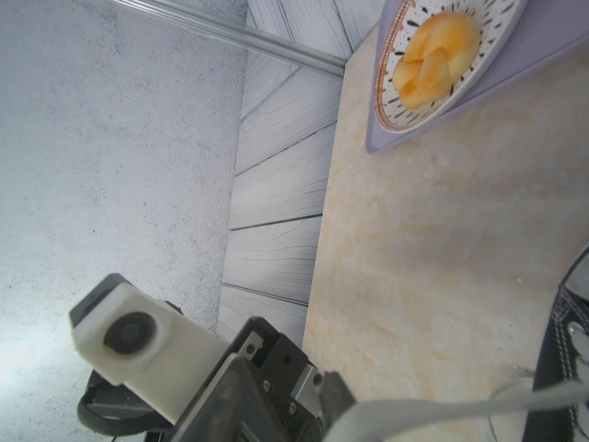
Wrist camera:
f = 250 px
Input: Is the spot at (26, 310) less than 30 cm away from where the picture was taken? Write 1 for yes and 0 for no.
Output: 0
Input: Tell me the distance from the camera to the spot at (67, 390). Use cm. A rough figure will do. Number only.
Output: 50
Input: What is the distance between the spot at (77, 199) and the spot at (364, 187), measured point to point? Use cm. A rough figure will do. Number only.
Output: 59
Input: Tell me the distance from the camera to the spot at (345, 21). Use cm. A rough figure will do. Number only.
Output: 52
Input: Order the spot at (480, 259) and the spot at (295, 93) by distance to the camera: which is closest?
Output: spot at (480, 259)
